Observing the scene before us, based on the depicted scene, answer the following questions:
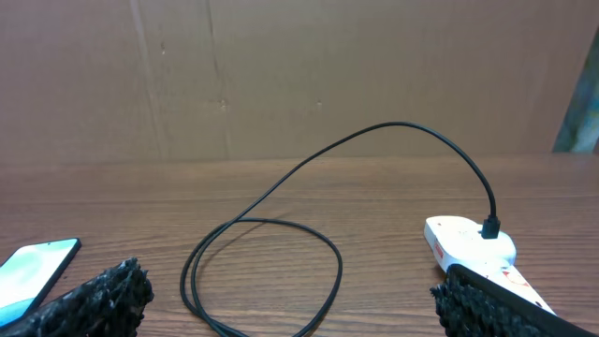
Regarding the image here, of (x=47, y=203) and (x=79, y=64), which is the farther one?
(x=79, y=64)

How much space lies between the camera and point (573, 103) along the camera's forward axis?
57.9cm

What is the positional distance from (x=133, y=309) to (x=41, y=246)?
428 mm

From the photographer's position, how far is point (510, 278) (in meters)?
0.286

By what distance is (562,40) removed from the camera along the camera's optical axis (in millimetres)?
536

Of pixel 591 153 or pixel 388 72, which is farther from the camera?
pixel 591 153

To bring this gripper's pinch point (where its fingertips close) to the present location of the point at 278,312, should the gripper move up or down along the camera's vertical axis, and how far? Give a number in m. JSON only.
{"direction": "down", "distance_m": 0.109}

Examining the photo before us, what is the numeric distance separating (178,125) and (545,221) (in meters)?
0.646

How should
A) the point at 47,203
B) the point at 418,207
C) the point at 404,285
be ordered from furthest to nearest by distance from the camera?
1. the point at 47,203
2. the point at 418,207
3. the point at 404,285

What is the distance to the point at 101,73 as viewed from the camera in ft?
1.946

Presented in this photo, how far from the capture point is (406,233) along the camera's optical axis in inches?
15.71

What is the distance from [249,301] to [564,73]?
2.217ft

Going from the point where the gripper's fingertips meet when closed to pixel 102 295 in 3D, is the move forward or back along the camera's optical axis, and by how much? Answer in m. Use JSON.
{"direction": "back", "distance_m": 0.022}

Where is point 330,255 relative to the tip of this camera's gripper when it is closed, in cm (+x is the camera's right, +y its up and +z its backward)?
(4.2, -7.2, -27.5)

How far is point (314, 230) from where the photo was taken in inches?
16.08

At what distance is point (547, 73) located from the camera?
560mm

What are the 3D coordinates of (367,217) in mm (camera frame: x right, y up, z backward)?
(101, -73, -436)

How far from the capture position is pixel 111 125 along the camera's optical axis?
2.082 feet

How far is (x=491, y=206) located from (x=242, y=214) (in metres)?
0.303

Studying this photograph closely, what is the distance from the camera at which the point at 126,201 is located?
1.664 ft

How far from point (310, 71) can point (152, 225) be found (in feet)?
1.248

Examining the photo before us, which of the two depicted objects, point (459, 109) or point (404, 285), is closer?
point (404, 285)

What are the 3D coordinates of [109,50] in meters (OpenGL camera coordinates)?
(-0.357, 0.223, -0.575)

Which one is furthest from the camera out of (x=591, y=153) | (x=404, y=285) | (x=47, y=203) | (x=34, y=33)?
(x=591, y=153)

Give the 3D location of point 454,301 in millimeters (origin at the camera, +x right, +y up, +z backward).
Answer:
(46, -39, -88)

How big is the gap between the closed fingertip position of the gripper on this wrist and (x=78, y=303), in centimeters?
5.6

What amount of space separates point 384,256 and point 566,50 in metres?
0.528
